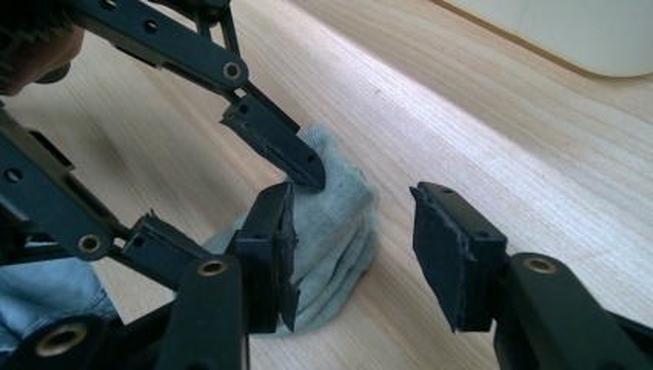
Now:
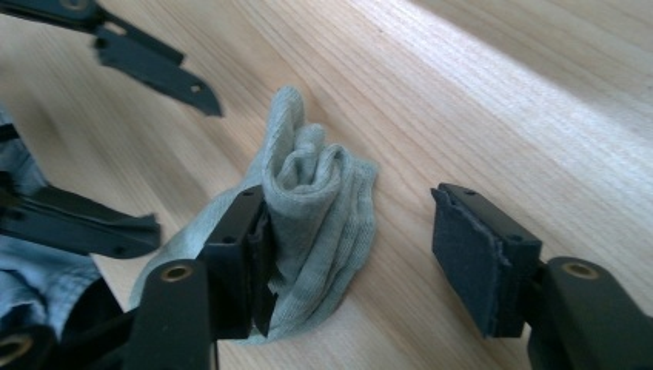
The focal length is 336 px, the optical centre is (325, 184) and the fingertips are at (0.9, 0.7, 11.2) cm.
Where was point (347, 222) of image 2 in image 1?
[360, 227]
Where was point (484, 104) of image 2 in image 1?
[457, 147]
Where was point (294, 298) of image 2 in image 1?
[309, 289]
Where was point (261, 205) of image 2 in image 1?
[284, 202]
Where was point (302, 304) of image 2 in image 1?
[316, 297]
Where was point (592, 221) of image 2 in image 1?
[539, 233]
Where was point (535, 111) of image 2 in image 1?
[493, 154]
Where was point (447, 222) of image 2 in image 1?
[424, 220]
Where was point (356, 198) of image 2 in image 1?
[367, 211]
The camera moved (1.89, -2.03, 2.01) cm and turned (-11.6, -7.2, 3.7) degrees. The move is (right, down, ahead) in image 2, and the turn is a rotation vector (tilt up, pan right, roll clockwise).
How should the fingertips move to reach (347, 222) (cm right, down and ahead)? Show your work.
In image 1: (360, 227)
Lens distortion: small
Corrected for the turn = (360, 227) rotated by (11.6, 7.2, -3.7) degrees = (404, 155)
Shift in y = 155 - 222 = -67 px
Pixels from centre = 155 - 184 = -29 px
Depth = (focal length * move down - pixels from centre * move ahead) / shift = (336 * (-2.03) - (-29) * 2.01) / (-67) = (-682.08 - (-58.29)) / (-67) = -623.79 / (-67) = 9.3 cm
Right of the camera = (x - centre x) * depth / focal length = (347 - 325) * 9.3 / 336 = 0.6 cm
Down from the camera = (y - centre y) * depth / focal length = (222 - 184) * 9.3 / 336 = 1.1 cm
Offset = (right, down, depth) - fingertips = (0.6, 1.1, 9.3) - (0.9, 0.7, 11.2) = (-0.3, 0.4, -1.9) cm
Would closing now pinch that exact spot? yes
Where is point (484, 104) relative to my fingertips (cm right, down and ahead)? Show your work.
In image 1: (457, 147)
Lens distortion: small
Corrected for the turn = (457, 147) rotated by (11.6, 7.2, -3.7) degrees = (511, 60)
Shift in y = 60 - 104 = -44 px
Pixels from centre = 60 - 184 = -124 px
Depth = (focal length * move down - pixels from centre * move ahead) / shift = (336 * (-2.03) - (-124) * 2.01) / (-44) = (-682.08 - (-249.24)) / (-44) = -432.84 / (-44) = 9.8 cm
Right of the camera = (x - centre x) * depth / focal length = (484 - 325) * 9.8 / 336 = 4.6 cm
Down from the camera = (y - centre y) * depth / focal length = (104 - 184) * 9.8 / 336 = -2.3 cm
Offset = (right, down, depth) - fingertips = (4.6, -2.3, 9.8) - (0.9, 0.7, 11.2) = (3.7, -3.0, -1.4) cm
Would closing now pinch that exact spot? no
